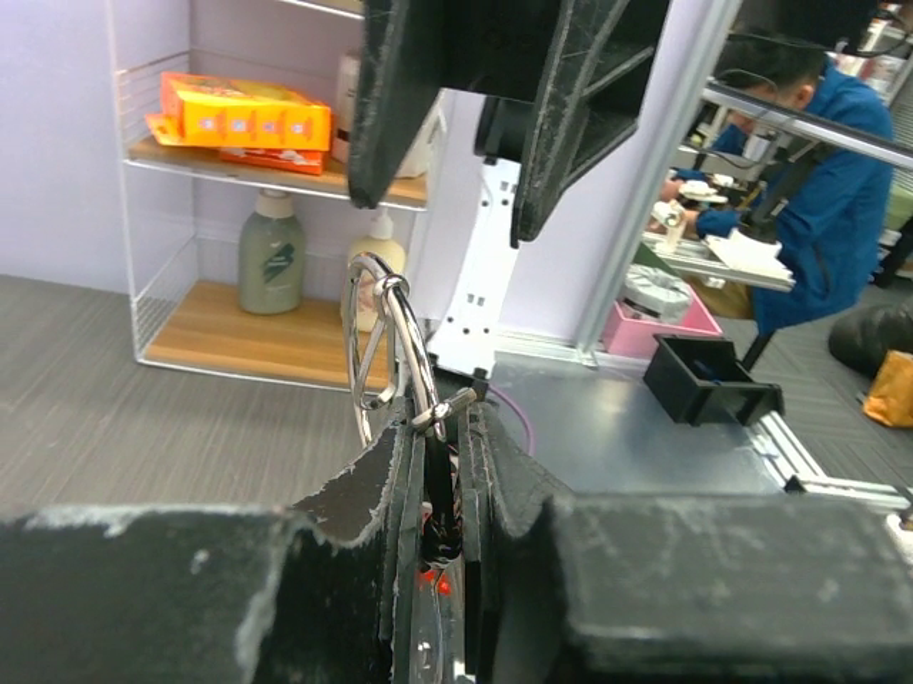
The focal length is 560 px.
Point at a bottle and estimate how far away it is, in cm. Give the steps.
Position in the image: (271, 252)
Opposite edges: (238, 252), (303, 252)
Size in the image = 303 − 238 = 65 px
Real size ≈ 8.0 cm
Depth = focal length × real size ÷ size in the image = 560 × 8.0 ÷ 65 = 68.9 cm
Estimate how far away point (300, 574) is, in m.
0.031
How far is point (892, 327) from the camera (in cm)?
272.0
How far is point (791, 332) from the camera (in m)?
3.169
